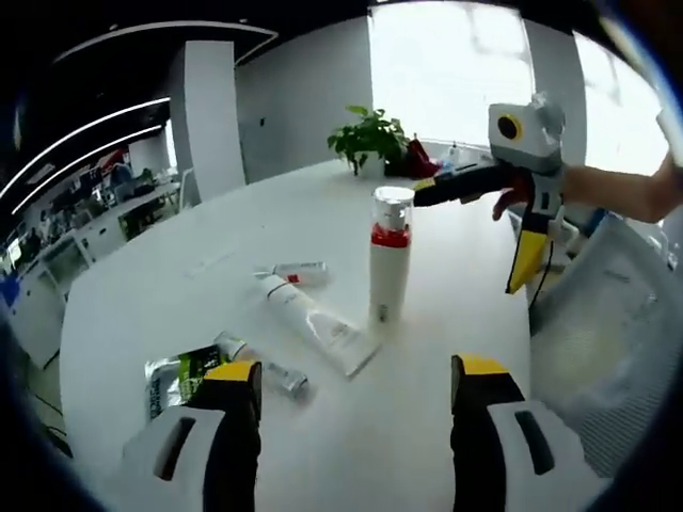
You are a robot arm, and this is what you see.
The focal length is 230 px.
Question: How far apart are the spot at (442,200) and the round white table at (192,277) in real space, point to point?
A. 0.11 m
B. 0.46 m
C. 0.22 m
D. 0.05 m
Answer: B

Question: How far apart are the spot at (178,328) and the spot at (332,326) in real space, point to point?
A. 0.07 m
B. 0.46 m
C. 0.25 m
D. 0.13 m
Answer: C

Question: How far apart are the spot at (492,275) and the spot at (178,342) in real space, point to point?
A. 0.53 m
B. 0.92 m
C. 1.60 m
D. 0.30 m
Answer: A

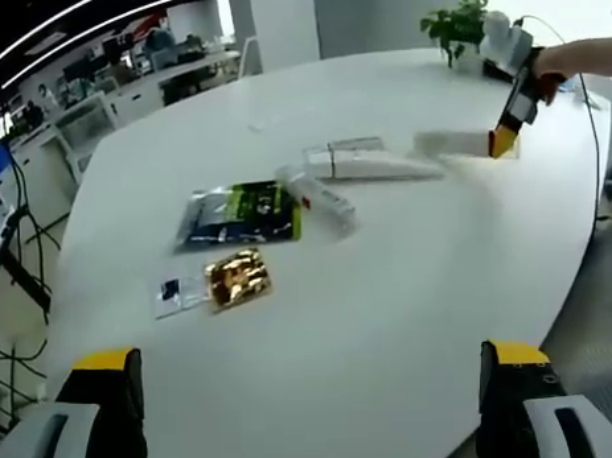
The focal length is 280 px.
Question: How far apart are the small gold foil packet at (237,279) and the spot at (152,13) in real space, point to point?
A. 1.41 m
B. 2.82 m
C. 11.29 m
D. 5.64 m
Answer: D

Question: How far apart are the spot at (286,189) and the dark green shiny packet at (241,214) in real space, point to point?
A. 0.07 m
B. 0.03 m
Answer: A

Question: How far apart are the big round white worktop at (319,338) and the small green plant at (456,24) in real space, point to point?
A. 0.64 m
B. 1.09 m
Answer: B

